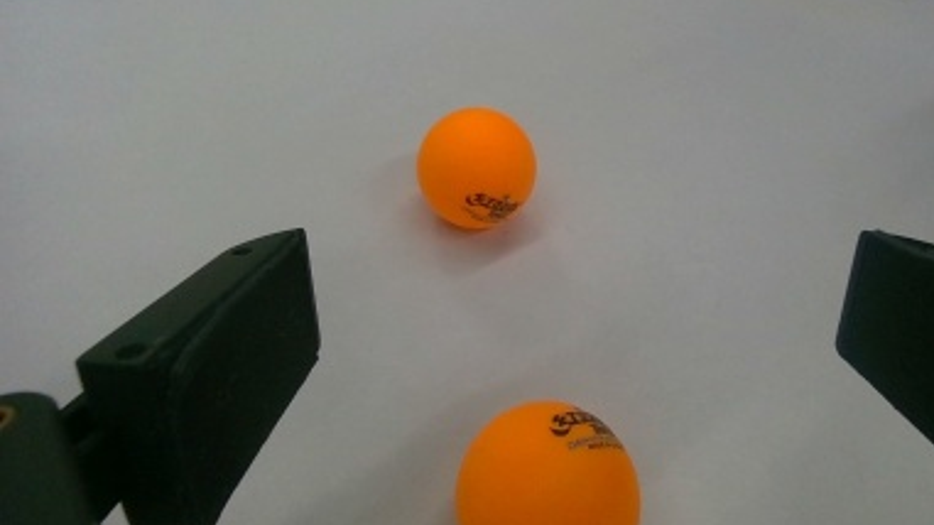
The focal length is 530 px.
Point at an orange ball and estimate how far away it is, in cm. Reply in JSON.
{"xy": [547, 474], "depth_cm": 10.4}
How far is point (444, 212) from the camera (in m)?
0.174
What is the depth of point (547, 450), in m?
0.106
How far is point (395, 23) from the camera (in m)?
0.269
